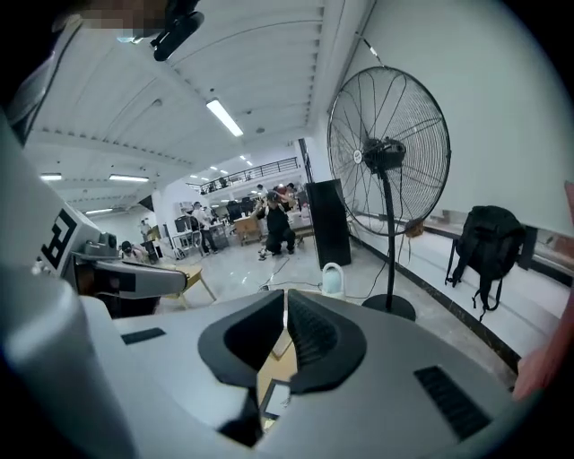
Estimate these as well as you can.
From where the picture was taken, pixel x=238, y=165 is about 429 cm away.
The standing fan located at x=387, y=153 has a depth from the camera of 50 cm.
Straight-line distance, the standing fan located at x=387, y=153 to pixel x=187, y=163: 489 cm.
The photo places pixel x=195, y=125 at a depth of 205 cm.
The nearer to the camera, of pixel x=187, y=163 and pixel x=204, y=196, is pixel x=187, y=163.
